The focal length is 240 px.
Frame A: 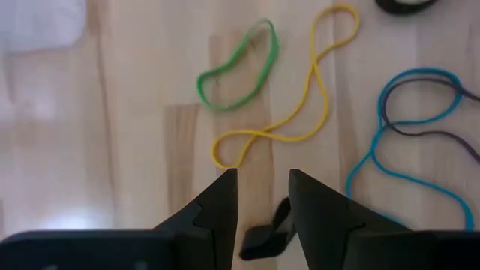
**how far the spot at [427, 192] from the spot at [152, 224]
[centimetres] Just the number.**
20.0

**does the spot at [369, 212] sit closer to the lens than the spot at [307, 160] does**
Yes.

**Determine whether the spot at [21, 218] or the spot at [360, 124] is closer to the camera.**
spot at [360, 124]

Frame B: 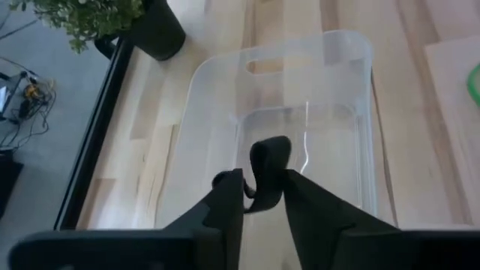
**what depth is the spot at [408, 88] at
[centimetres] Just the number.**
21.2

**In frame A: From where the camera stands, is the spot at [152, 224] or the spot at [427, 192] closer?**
spot at [427, 192]

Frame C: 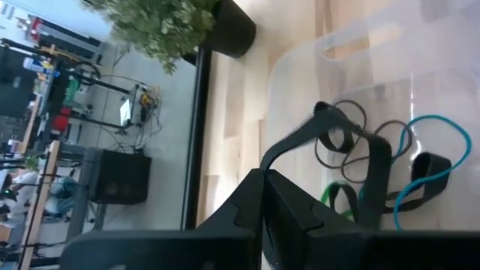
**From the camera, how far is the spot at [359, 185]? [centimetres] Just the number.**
21.5

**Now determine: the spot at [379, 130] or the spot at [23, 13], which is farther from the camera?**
spot at [23, 13]

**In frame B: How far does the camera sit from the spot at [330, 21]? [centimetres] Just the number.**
27.5

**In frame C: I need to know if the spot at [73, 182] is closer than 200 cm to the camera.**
No.

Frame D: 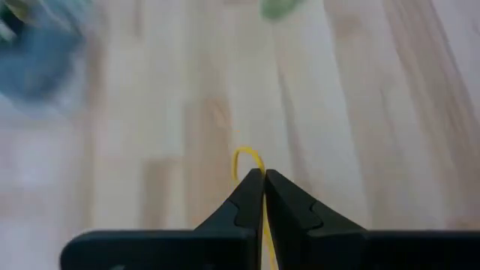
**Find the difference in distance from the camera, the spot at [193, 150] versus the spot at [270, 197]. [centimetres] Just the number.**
11.5

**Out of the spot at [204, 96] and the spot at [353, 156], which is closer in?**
spot at [353, 156]

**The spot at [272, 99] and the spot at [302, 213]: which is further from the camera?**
spot at [272, 99]

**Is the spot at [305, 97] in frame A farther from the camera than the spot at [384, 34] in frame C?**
No.

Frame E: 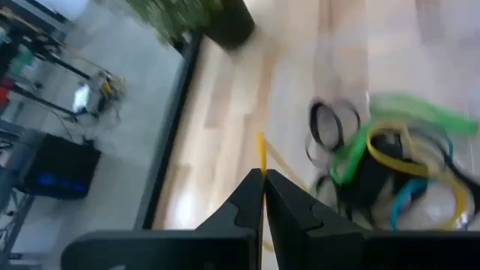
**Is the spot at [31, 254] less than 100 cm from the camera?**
No.

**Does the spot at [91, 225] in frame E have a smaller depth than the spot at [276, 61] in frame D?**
No.

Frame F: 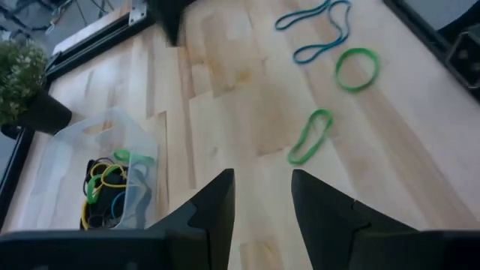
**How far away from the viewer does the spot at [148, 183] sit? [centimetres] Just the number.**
34.1

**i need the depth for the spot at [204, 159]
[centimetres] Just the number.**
33.3

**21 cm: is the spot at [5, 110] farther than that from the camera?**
Yes.

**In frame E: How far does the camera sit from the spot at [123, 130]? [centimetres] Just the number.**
230.1

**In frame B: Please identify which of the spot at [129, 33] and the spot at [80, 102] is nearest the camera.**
spot at [129, 33]

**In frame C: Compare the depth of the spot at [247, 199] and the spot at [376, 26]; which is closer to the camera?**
spot at [247, 199]

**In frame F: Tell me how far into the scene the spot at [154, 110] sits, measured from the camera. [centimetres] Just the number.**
42.2

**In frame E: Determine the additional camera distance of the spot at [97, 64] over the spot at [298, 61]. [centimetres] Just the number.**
304.9

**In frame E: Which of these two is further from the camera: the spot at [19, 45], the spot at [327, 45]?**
spot at [19, 45]

